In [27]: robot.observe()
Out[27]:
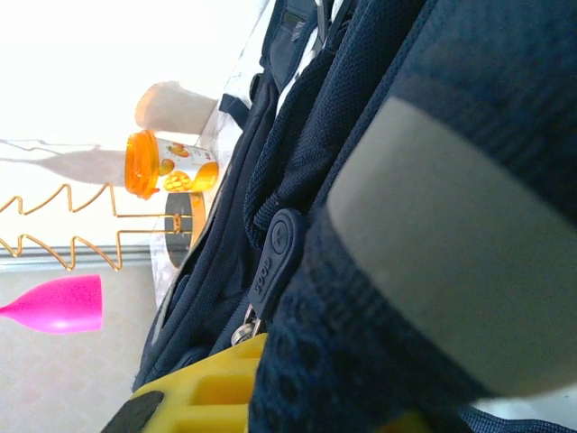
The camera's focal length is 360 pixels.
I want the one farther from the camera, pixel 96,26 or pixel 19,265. Pixel 19,265
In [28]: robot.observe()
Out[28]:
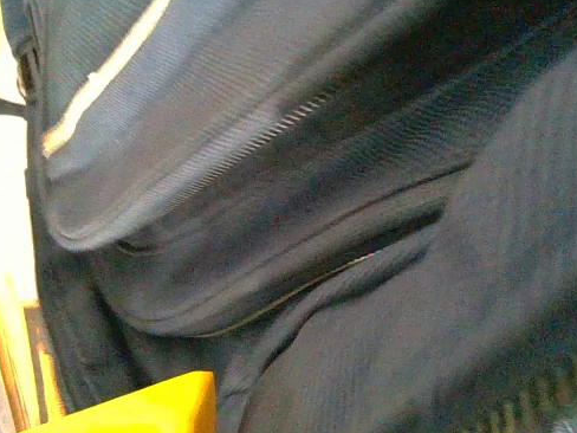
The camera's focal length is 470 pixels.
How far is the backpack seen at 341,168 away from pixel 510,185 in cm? 5.2 cm
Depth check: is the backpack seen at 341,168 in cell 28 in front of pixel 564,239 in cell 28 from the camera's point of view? No
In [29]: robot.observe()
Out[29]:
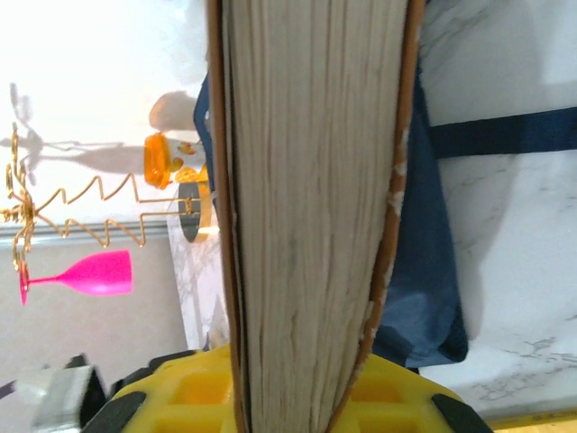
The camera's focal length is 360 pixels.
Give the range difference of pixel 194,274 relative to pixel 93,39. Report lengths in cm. 34.7 cm
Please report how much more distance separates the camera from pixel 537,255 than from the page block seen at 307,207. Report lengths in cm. 15.7 cm
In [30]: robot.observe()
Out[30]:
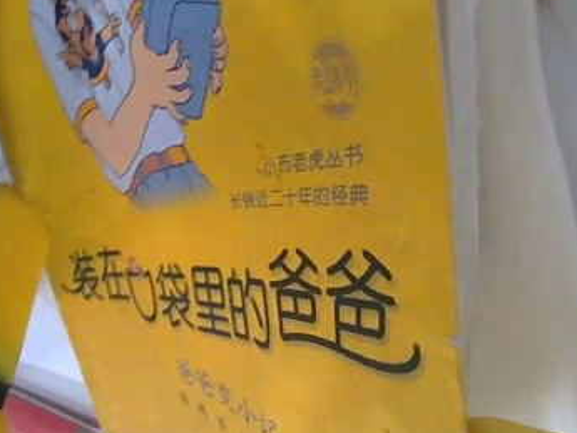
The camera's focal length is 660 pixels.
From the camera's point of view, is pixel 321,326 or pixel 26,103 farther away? Pixel 26,103
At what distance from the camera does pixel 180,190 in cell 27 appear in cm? 51.1 cm
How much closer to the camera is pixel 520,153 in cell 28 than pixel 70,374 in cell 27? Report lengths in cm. 62.9 cm
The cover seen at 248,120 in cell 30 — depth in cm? 10.1 cm
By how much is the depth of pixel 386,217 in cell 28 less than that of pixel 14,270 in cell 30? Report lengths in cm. 2.9 cm
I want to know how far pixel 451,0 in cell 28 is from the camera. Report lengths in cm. 8.7 cm
